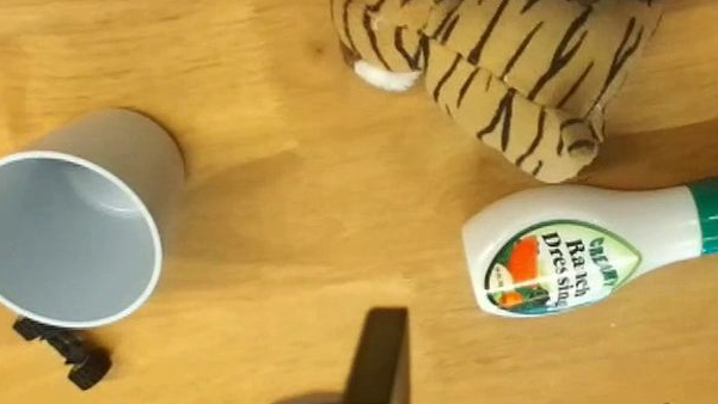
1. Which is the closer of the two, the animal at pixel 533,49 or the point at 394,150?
animal at pixel 533,49
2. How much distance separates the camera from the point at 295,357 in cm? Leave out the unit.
49.1
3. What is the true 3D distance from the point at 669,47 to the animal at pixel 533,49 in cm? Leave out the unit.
10.6
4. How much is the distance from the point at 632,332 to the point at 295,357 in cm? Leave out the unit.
18.7
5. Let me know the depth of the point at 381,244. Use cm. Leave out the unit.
45.5
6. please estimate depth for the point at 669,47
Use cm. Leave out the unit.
39.2
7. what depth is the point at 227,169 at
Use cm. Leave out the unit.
44.4
